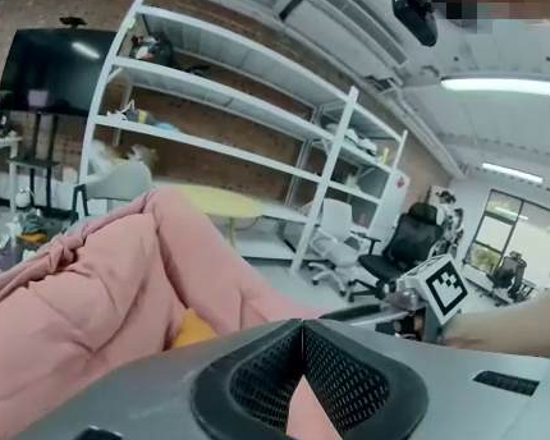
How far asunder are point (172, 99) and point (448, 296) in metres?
2.333

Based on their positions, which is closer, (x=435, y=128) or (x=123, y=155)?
(x=123, y=155)

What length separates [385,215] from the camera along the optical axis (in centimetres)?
242.6

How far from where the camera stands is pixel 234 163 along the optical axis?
6.961ft

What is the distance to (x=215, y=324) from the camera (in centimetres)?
37.8

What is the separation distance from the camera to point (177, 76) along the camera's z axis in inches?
43.62

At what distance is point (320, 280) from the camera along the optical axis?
6.548 feet

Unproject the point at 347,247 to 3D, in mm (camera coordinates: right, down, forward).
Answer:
(782, 300, 1988)

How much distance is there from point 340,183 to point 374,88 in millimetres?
1541

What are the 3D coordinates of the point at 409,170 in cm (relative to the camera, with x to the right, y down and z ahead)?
(266.4, -101.0, 325.3)

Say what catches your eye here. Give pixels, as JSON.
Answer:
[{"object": "pink armrest", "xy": [51, 310]}, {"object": "pillow", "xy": [192, 330]}]

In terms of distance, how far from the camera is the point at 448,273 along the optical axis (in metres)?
0.192

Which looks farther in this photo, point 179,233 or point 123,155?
point 123,155

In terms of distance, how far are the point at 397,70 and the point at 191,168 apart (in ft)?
9.890

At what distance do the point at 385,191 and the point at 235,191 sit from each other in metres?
1.890

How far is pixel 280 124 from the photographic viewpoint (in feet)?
6.167

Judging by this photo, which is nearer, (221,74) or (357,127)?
(221,74)

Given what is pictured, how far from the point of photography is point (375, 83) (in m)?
2.190
